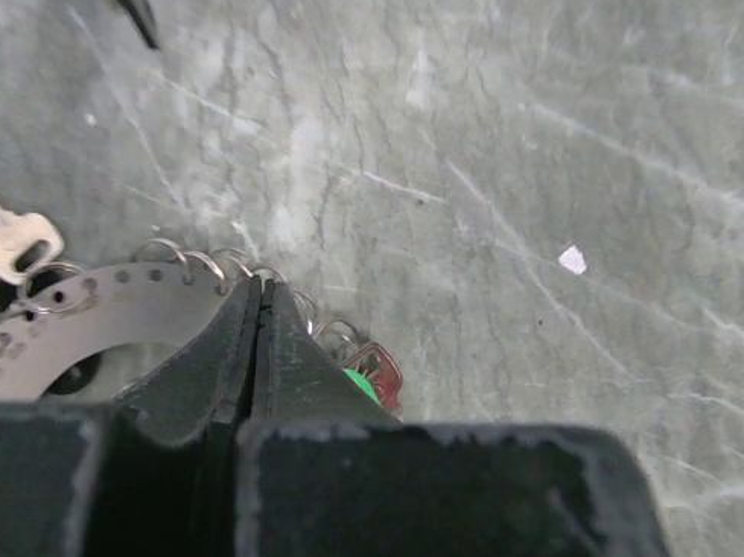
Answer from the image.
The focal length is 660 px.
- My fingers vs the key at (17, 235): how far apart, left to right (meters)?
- Left 0.092 m.
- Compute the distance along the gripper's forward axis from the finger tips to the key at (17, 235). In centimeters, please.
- 6.0 cm.
